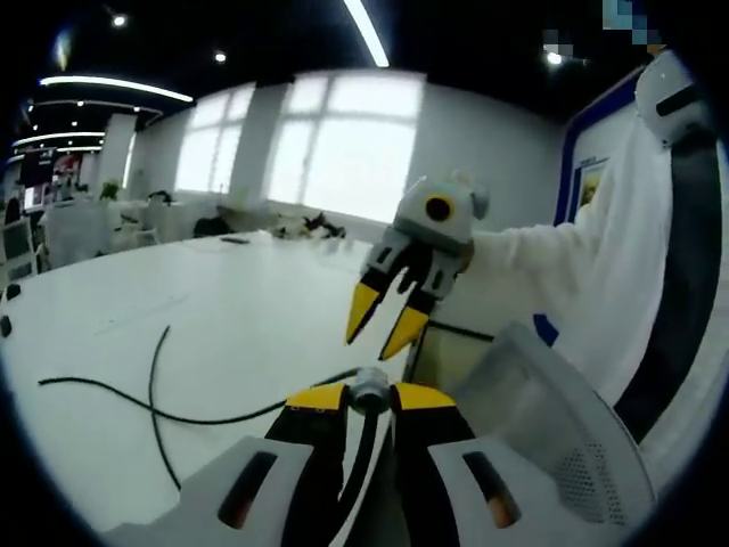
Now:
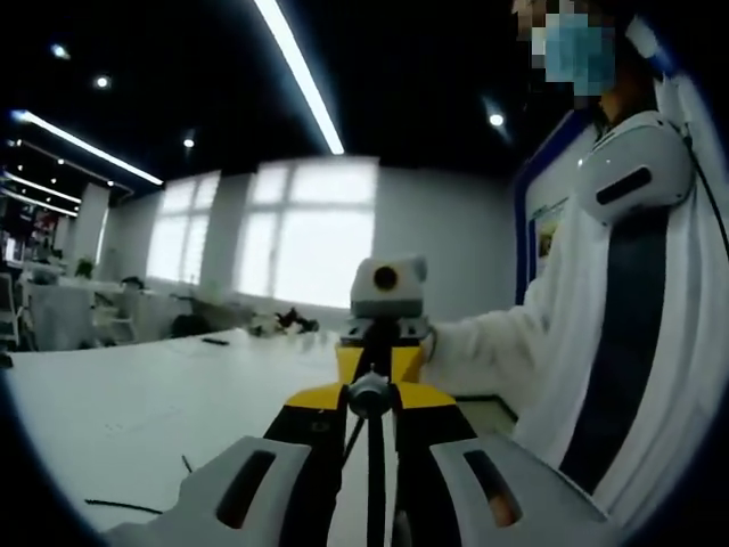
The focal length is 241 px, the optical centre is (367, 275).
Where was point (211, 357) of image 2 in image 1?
[228, 253]
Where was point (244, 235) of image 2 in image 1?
[277, 144]
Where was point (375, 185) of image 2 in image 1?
[420, 100]
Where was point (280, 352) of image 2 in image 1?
[302, 253]
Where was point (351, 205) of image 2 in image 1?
[393, 118]
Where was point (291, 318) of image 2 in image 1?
[318, 222]
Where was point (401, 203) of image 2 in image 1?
[446, 122]
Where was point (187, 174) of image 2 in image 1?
[219, 89]
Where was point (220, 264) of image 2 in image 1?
[251, 172]
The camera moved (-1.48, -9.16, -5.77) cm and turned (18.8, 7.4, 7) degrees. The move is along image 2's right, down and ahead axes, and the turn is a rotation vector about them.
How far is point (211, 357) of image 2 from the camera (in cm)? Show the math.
Same point in image 1: (228, 253)
Lens distortion: too large to triangulate
Depth by eye ≈ 88.8 cm
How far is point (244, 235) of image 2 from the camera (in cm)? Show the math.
Same point in image 1: (277, 144)
Lens distortion: too large to triangulate
Depth by eye ≈ 265.1 cm
